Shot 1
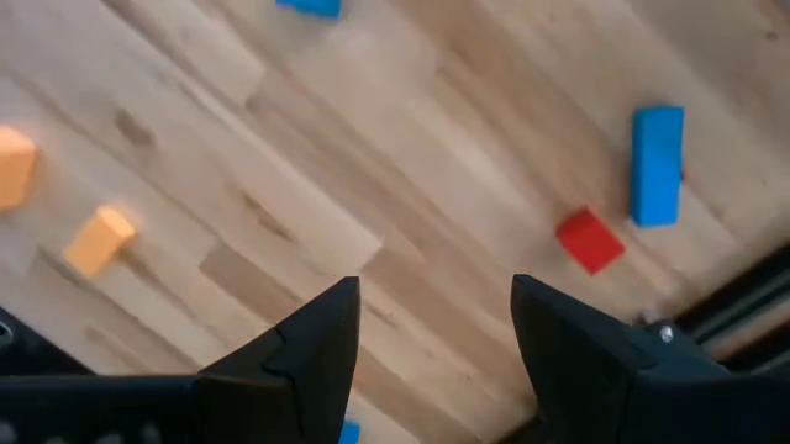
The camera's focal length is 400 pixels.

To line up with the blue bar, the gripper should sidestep right.
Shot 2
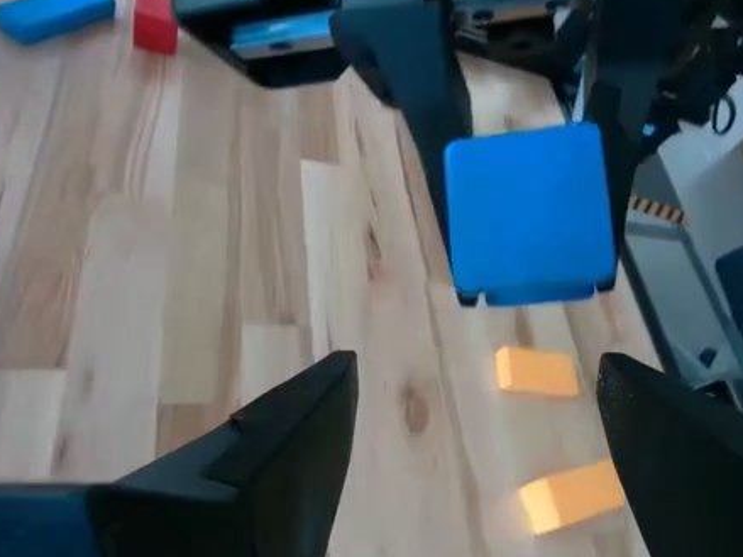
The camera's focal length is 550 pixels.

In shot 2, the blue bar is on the left.
